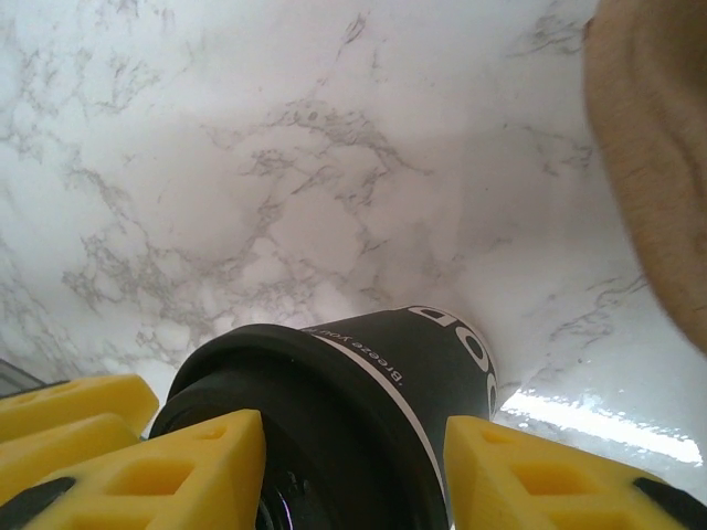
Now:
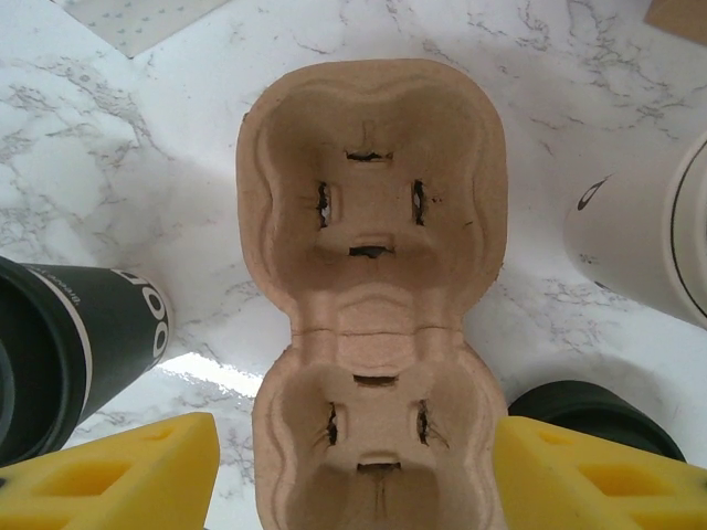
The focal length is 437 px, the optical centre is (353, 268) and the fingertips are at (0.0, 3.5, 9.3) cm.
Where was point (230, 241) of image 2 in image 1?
[539, 261]
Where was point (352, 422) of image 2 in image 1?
out of view
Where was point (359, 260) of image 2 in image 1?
out of view
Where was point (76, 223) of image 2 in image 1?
[341, 283]
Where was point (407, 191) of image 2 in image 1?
out of view
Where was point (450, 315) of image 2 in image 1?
out of view
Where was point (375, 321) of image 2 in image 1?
out of view
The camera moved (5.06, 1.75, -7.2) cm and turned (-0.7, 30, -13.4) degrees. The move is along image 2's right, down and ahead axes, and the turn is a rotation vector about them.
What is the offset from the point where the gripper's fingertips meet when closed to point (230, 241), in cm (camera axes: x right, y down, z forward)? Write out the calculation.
Match in image 1: (539, 261)
Lens distortion: small
Corrected for the turn = (539, 261) rotated by (0.7, -30, 13.4) degrees = (299, 270)
Parallax in x = 299 - 230 = 69 px
Pixels from centre = 299 - 353 = -54 px
Depth = (focal length * move right - pixels from centre * move ahead) / parallax = (437 * 5.06 - (-54) * (-7.2)) / 69 = (2211.22 - 388.8) / 69 = 1822.42 / 69 = 26.4 cm
Right of the camera = (x - centre x) * depth / focal length = (230 - 353) * 26.4 / 437 = -7.4 cm
Down from the camera = (y - centre y) * depth / focal length = (241 - 268) * 26.4 / 437 = -1.6 cm
Offset = (right, down, depth) - fingertips = (-7.4, -1.6, 26.4) - (0.0, 3.5, 9.3) = (-7.4, -5.1, 17.1) cm
Between the fingers? no
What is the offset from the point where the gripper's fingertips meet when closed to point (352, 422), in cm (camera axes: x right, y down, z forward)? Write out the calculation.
Match in image 1: out of view, so can't triangulate
Depth by eye: about 21.8 cm
Right of the camera = (x - centre x) * depth / focal length = (352 - 353) * 21.8 / 437 = 0.0 cm
Down from the camera = (y - centre y) * depth / focal length = (422 - 268) * 21.8 / 437 = 7.7 cm
Offset = (right, down, depth) - fingertips = (0.0, 7.7, 21.8) - (0.0, 3.5, 9.3) = (0.0, 4.2, 12.5) cm
Between the fingers? no
